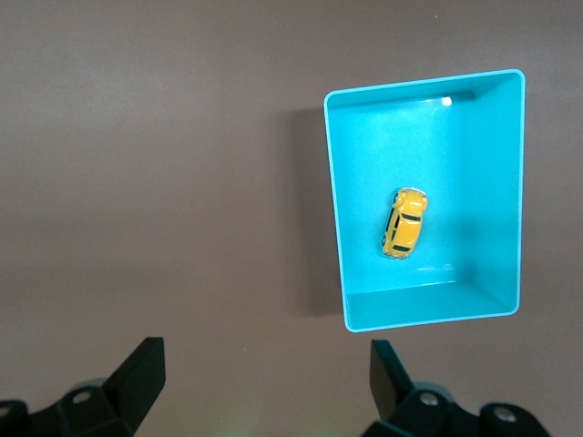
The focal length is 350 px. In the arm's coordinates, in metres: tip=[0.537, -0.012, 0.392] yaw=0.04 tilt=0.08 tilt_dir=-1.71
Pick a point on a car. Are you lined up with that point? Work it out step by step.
Car: at (404, 236)
Where the gripper would land: (287, 209)
Offset right in the picture ≈ 0.176 m
Offset up in the picture ≈ -0.037 m
Picture right, in the arm's axes = (cos(yaw), sin(yaw)) = (cos(0.04), sin(0.04)) = (0.999, 0.040)
Picture up, in the arm's axes = (-sin(yaw), cos(yaw)) = (-0.040, 0.999)
Move = offset right × picture right + offset up × picture up = 0.176 × (0.999, 0.040) + (-0.037) × (-0.040, 0.999) = (0.177, -0.030) m
Target = tip + move = (0.537, -0.012) + (0.177, -0.030) = (0.714, -0.042) m
Distance to move = √(0.177² + (-0.030)²) = 0.180 m
Lined up (within 0.02 m)? 0.180 ≥ 0.02, so no
